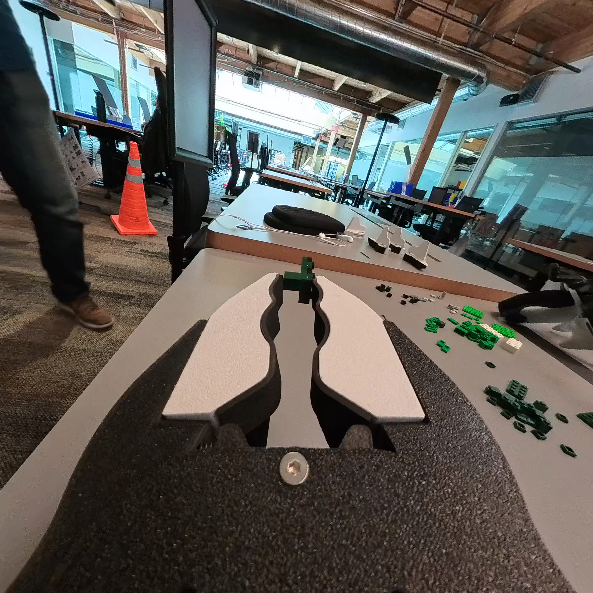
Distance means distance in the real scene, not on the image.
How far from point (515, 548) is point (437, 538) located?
1.5cm

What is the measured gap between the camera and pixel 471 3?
3.54m

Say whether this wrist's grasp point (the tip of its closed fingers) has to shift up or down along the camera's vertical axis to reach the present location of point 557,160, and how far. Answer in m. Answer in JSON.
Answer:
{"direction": "up", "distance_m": 2.019}

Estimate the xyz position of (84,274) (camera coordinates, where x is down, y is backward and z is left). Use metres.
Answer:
(-0.101, -1.133, 0.965)

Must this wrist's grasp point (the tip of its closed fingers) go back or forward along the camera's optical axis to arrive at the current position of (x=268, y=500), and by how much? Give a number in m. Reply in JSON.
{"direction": "back", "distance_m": 0.098}

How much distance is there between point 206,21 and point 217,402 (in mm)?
806

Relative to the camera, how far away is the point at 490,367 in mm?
313

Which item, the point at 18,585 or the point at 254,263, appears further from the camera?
the point at 254,263

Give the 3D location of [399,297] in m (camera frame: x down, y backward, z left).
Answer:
(0.002, -0.452, -0.187)

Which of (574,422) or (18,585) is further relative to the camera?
(574,422)

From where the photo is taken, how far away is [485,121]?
4.87 meters

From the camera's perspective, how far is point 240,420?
0.219 ft

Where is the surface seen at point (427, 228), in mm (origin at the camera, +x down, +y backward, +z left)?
(-965, -3525, -1853)

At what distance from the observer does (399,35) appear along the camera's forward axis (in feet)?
11.63

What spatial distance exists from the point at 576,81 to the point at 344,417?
6.03 m

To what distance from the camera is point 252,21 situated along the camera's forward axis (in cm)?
382.6

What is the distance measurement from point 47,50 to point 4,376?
6.00m

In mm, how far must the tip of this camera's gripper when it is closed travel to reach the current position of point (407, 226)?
4837

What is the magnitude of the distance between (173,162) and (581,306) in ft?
2.70

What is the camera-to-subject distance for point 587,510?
17.6cm

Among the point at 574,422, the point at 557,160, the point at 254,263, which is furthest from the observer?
the point at 557,160

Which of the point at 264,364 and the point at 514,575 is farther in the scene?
the point at 264,364

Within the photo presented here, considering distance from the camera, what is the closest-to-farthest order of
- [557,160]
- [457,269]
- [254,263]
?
[254,263]
[457,269]
[557,160]

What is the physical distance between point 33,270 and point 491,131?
7.02 metres

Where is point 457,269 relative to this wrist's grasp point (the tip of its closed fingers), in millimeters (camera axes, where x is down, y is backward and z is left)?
(-61, -502, -417)

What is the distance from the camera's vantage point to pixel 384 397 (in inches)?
2.64

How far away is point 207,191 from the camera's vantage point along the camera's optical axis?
120.0cm
